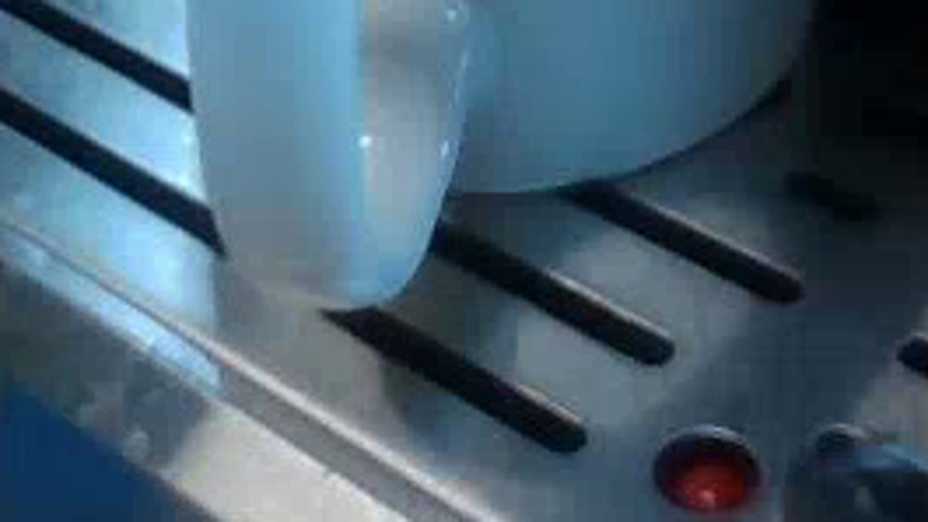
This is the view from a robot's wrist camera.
If the red indicator slid sideways at a constant speed, which way, right or left, would get it out of the photo sooner?
Answer:
right
Suppose the red indicator gets bumped rightward in the photo. Does that move it toward the centre?
Answer:
no
